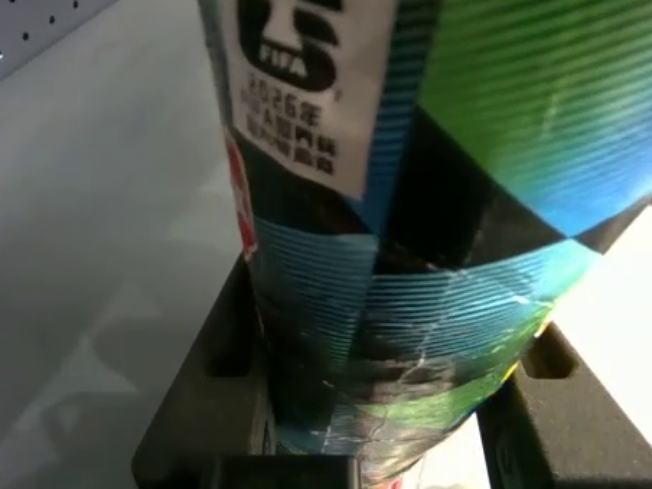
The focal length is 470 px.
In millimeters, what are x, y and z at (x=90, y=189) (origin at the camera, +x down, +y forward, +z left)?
(-30, 260, 129)

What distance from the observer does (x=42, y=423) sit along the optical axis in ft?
0.614

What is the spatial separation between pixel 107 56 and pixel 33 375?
0.762ft

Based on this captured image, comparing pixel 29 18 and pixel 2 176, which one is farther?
pixel 29 18

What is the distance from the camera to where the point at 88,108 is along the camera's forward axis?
299mm

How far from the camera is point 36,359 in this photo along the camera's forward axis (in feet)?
0.662

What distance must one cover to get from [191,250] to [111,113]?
0.121 m

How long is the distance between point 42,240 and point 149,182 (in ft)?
0.201

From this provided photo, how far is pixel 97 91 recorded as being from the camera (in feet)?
1.018

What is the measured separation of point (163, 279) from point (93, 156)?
0.097m

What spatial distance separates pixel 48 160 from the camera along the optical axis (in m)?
0.269

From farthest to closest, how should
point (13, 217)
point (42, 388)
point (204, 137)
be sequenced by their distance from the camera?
point (204, 137) > point (13, 217) > point (42, 388)

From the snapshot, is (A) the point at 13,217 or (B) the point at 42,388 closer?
(B) the point at 42,388

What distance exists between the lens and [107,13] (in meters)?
0.368

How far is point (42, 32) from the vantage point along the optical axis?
32.8cm

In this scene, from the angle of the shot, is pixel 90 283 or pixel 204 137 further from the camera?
pixel 204 137

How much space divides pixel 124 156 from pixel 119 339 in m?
0.118

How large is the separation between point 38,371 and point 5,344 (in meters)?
0.021

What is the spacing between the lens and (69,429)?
187mm

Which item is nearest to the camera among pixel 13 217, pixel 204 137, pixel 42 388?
pixel 42 388

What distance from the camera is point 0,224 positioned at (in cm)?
23.9

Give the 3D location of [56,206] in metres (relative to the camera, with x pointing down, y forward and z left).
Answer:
(-0.020, 0.250, 0.141)

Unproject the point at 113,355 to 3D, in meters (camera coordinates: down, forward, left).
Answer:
(0.049, 0.207, 0.093)
